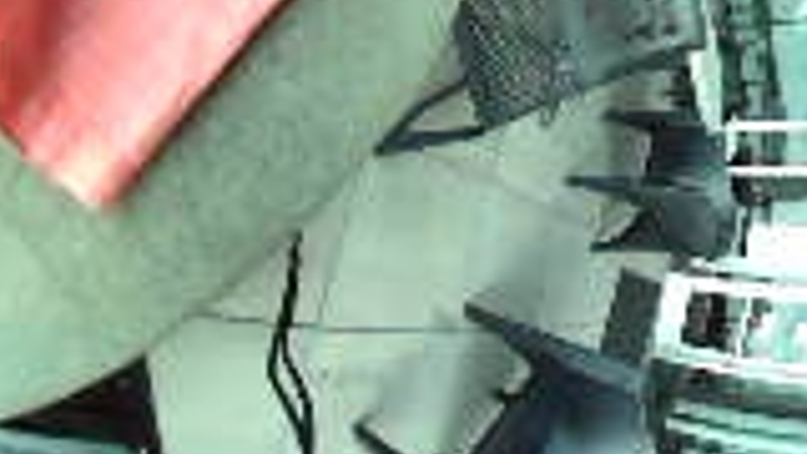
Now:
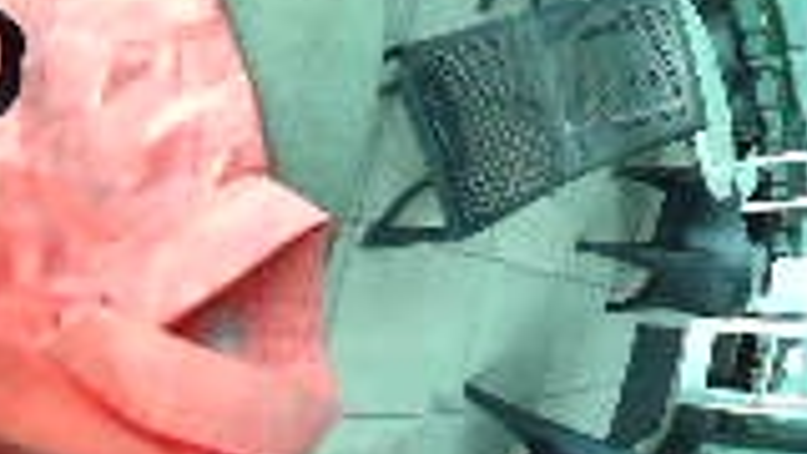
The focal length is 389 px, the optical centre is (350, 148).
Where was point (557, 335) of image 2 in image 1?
[550, 262]
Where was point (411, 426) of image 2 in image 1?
[417, 341]
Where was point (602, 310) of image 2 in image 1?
[589, 249]
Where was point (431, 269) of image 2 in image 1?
[438, 185]
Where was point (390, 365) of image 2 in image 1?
[400, 278]
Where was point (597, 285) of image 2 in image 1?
[586, 222]
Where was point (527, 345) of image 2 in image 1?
[523, 268]
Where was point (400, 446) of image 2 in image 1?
[407, 363]
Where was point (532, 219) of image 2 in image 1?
[528, 149]
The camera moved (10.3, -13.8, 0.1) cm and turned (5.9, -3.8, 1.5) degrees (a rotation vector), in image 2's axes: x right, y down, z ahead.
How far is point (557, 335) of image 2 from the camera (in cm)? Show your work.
Match in image 1: (550, 262)
Lens distortion: too large to triangulate
Estimated depth ~ 138.9 cm
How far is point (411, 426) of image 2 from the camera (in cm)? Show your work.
Match in image 1: (417, 341)
Lens distortion: too large to triangulate
Estimated depth ~ 98.9 cm
